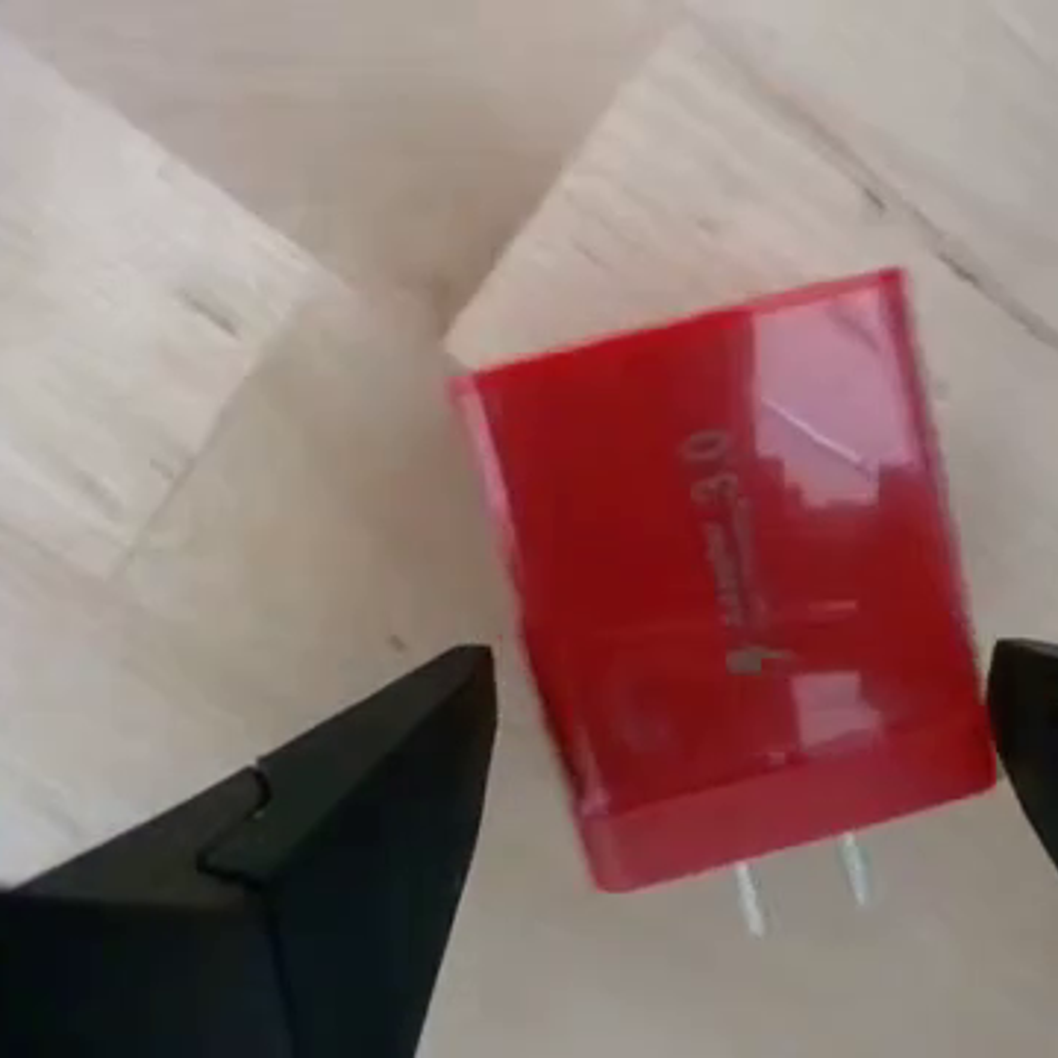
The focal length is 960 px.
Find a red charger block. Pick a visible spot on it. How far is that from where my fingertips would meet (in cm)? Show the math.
Where the fingertips would meet: pixel (755, 691), depth ≈ 10.9 cm
Red charger block: pixel (709, 459), depth ≈ 9.6 cm
Forward = object depth − fingertip depth = 9.6 − 10.9 = -1.3 cm
Right of the fingertips ≈ -0.6 cm
Down from the fingertips ≈ -2.5 cm
Distance = √(forward² + right² + down²) = √((-1.3)² + (-0.6)² + (-2.5)²) = 2.9 cm
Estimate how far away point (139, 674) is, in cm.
11.5
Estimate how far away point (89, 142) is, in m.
0.103
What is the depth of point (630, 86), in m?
0.107
